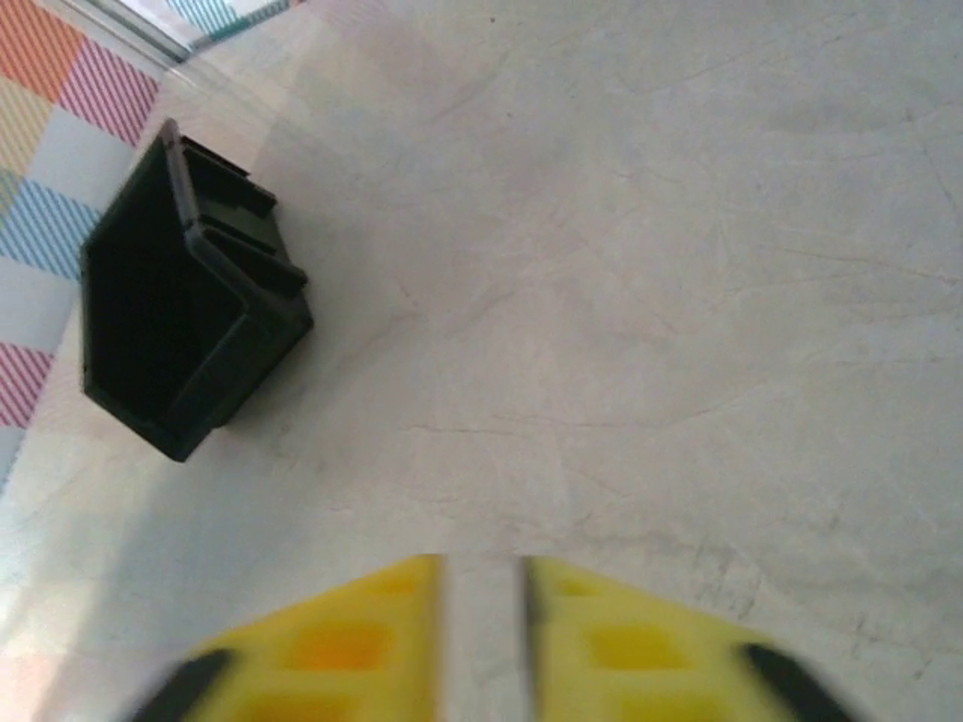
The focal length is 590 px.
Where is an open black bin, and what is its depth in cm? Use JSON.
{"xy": [181, 301], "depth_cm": 44.3}
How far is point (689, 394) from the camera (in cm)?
20.3
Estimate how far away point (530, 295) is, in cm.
25.8
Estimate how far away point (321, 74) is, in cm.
43.9
